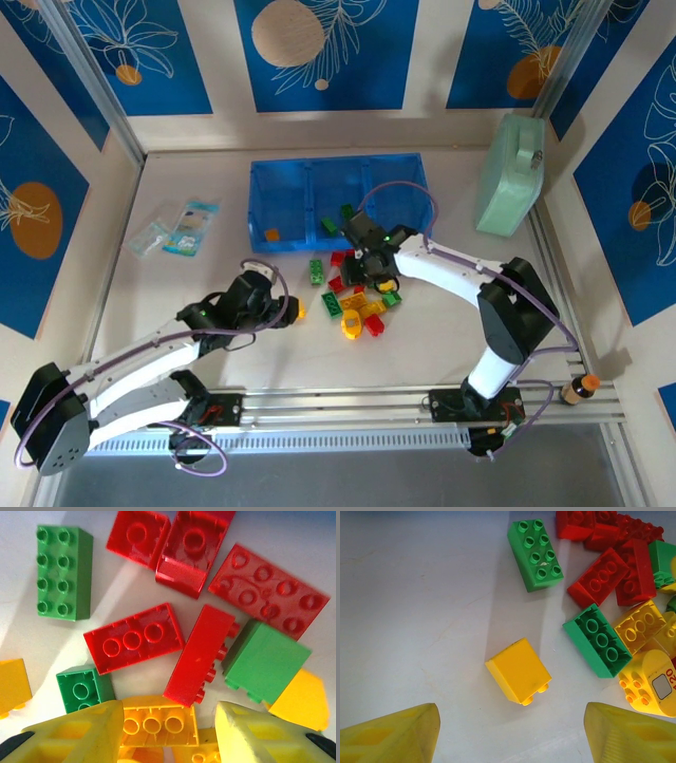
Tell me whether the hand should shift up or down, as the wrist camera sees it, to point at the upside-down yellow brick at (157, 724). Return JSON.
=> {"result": "down"}
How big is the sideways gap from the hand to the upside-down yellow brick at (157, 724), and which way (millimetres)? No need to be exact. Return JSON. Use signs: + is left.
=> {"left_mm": 8}
